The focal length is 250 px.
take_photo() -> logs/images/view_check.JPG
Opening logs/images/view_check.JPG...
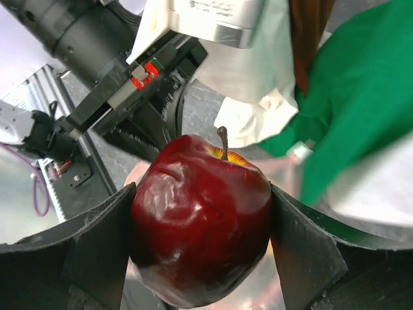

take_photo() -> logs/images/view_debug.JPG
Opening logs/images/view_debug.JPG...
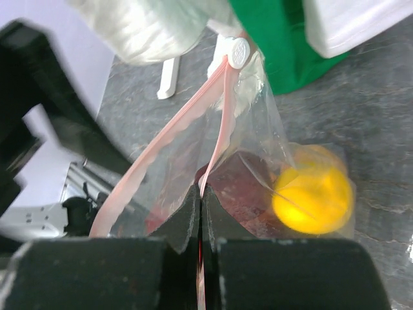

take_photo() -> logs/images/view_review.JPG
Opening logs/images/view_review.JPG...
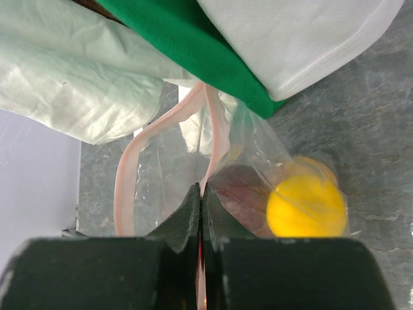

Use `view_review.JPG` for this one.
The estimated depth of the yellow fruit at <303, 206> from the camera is 237 millimetres.
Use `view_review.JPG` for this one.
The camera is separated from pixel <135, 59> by 275 millimetres.
